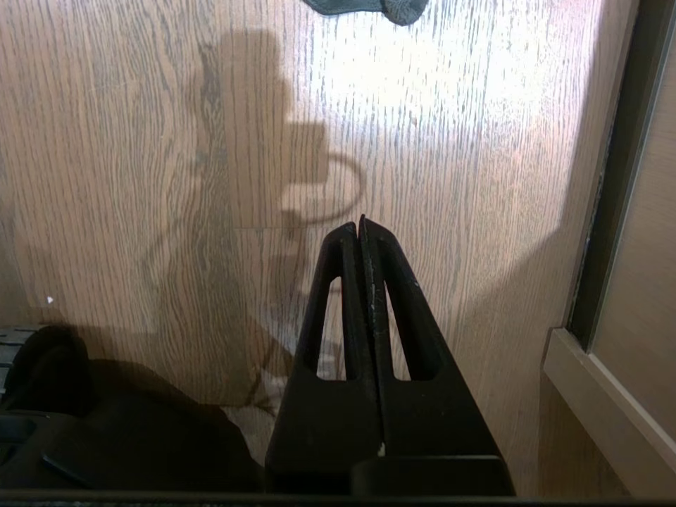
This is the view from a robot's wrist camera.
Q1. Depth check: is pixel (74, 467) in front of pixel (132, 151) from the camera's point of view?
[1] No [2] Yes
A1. 2

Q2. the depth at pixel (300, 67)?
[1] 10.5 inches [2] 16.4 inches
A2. 2

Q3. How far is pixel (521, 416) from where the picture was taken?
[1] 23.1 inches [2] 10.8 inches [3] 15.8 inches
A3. 1

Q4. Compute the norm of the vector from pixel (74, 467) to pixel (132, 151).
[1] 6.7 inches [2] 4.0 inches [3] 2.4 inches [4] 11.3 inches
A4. 4

